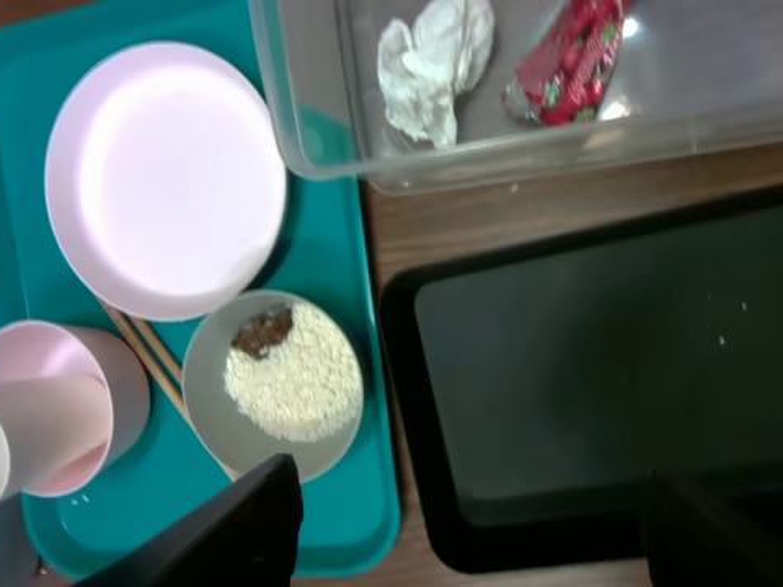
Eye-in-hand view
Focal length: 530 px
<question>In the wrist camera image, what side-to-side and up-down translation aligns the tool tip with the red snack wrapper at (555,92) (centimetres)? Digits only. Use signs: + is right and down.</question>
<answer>4.5, -5.1</answer>
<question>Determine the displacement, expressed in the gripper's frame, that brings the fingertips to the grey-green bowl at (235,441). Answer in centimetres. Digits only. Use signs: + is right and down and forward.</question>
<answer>-15.3, 16.1, 20.0</answer>
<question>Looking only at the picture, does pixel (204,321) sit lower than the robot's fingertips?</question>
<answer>no</answer>
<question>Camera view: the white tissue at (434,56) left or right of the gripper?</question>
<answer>left</answer>
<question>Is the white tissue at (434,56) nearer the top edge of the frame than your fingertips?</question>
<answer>yes</answer>
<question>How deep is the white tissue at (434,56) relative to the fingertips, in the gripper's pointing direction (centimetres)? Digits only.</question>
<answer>24.4</answer>
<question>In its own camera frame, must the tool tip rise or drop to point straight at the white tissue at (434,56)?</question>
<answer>up</answer>
